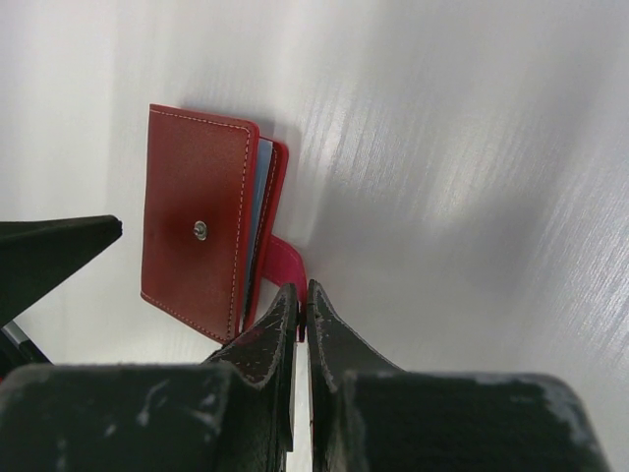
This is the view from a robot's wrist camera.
Relative to the camera, is the spot at <448, 278> nearer than the spot at <166, 263>?
=> Yes
Which is the far one, the spot at <311, 76> or the spot at <176, 38>?
=> spot at <176, 38>
Tell me how far into the scene the spot at <398, 40> sits, measured from the camera. (in cm)
=> 13.2
What distance separates the spot at <456, 176> from the camera? (in cm)
=> 12.9
What's the straight distance from the spot at <456, 176> over to the spot at <166, 263>? (in cm)
=> 14.1
